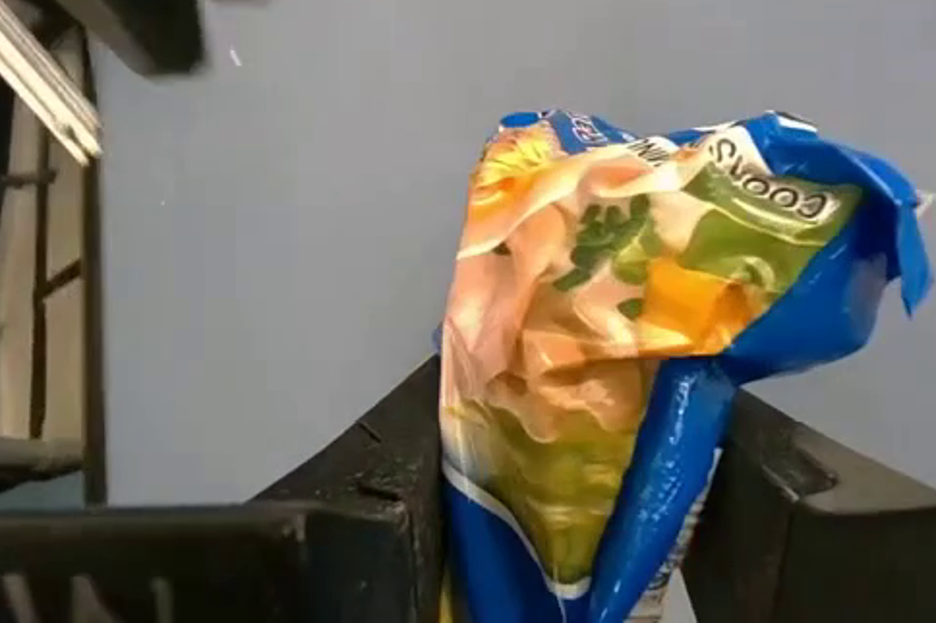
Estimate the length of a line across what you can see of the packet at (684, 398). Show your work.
Real size ~ 5.0 cm
Edges: (683, 552), (687, 130)
Size in pixels = sqrt((687 - 683)**2 + (552 - 130)**2) = 422 px
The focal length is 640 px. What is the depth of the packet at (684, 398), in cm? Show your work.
Depth = focal length * real size / size in pixels = 640 * 5.0 / 422 = 7.6 cm
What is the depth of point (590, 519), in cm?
7.1
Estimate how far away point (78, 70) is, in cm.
38.6
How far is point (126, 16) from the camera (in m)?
0.103
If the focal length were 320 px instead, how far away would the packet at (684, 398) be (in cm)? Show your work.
Depth = focal length * real size / size in pixels = 320 * 5.0 / 422 = 3.8 cm
